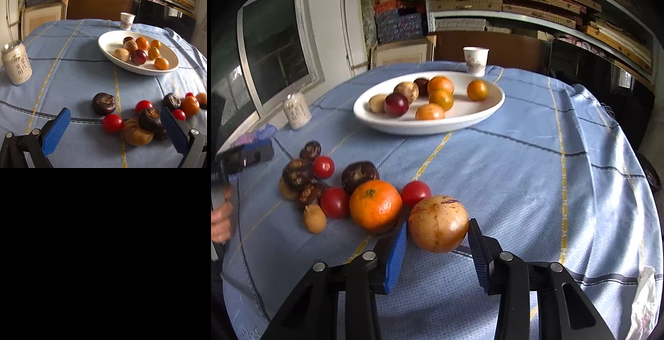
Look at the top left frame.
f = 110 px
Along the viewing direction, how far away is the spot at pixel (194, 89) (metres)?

0.24 metres

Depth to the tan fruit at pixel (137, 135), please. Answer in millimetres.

129 millimetres

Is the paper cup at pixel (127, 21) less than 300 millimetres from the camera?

No

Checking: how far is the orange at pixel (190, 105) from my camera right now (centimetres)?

17 centimetres

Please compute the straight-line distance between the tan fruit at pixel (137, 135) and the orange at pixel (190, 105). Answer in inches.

5 inches

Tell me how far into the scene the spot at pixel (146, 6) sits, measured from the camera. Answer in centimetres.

98 centimetres

